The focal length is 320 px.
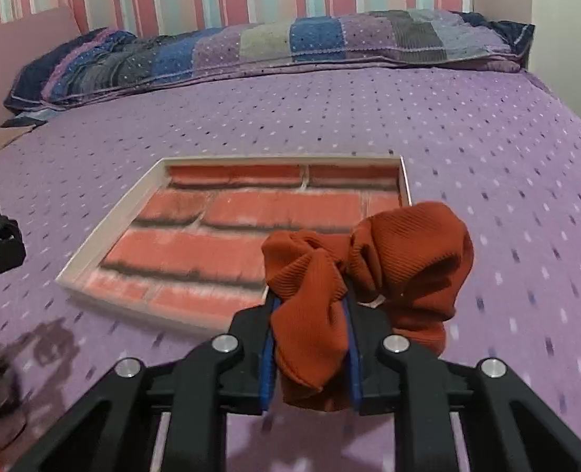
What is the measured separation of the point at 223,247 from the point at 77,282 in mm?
167

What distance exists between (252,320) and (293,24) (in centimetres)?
106.2

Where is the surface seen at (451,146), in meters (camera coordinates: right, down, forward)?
(0.237, -0.128, 0.423)

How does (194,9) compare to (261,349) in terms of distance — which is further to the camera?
(194,9)

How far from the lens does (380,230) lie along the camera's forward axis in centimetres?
9.6

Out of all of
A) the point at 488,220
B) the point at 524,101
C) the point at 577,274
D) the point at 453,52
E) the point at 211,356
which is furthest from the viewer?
the point at 453,52

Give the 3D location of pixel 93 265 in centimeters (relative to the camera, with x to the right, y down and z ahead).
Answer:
(-22.1, 3.9, 31.4)

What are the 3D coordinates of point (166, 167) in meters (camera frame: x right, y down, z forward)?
(-0.181, -0.096, 0.440)

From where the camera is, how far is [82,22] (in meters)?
1.379

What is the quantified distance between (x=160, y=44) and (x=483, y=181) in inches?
53.55

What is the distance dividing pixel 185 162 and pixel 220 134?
5.81 inches

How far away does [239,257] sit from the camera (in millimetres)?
314

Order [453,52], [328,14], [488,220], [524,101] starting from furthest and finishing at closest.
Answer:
[328,14] > [453,52] > [524,101] > [488,220]

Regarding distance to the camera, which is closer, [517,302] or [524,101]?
[517,302]

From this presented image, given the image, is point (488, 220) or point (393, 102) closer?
point (488, 220)

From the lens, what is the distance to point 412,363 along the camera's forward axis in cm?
6.9

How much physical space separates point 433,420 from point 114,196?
1.599 ft

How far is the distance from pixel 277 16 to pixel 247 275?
4.875ft

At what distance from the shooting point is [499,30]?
0.786m

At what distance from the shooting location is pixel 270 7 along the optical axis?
1.277m

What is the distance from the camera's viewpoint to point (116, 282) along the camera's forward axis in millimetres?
303

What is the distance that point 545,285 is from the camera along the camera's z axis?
0.224m

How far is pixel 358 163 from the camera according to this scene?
14.68 inches
